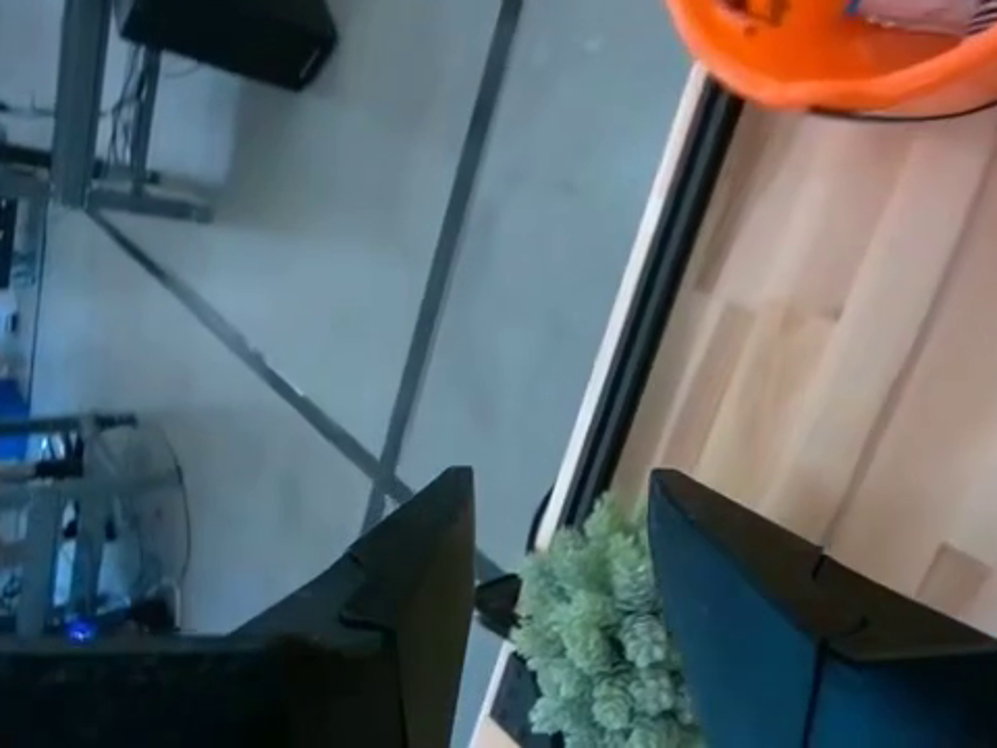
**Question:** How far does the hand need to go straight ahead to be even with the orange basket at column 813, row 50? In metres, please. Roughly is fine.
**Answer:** 0.27 metres along the approach axis.

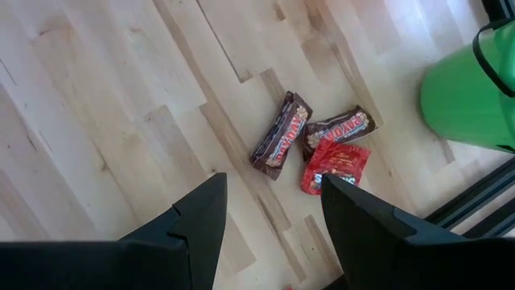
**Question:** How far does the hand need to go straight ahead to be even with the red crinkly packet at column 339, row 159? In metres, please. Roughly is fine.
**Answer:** 0.20 metres along the approach axis.

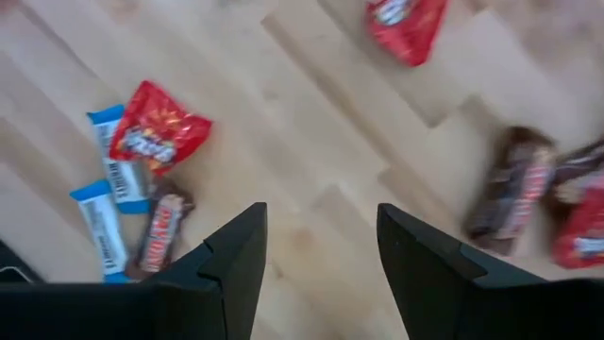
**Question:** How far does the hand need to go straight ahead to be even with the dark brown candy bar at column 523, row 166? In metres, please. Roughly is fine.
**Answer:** 0.11 metres along the approach axis.

